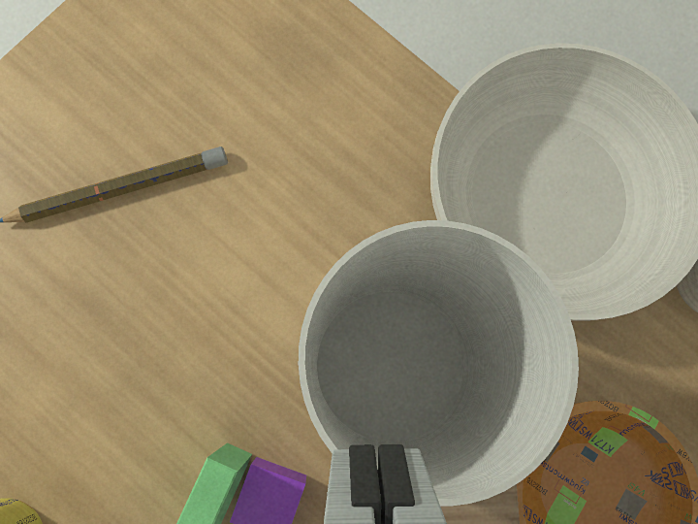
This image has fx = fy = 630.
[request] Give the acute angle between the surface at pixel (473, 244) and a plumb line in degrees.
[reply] 1
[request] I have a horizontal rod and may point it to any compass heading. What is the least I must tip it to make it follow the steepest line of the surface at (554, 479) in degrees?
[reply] 0
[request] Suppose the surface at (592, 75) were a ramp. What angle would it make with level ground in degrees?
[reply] 64
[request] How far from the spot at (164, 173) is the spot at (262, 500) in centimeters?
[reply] 18
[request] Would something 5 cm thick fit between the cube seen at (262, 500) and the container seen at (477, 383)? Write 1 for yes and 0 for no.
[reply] 0
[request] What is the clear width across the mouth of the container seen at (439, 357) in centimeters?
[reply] 9
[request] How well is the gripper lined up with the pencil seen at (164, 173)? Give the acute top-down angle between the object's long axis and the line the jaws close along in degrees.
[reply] 18
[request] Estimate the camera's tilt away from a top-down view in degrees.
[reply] 11
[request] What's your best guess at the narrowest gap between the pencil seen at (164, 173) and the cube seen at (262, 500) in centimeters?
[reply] 16
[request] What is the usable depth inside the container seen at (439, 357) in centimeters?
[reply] 14
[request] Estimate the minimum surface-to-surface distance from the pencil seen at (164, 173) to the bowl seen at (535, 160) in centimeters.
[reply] 12
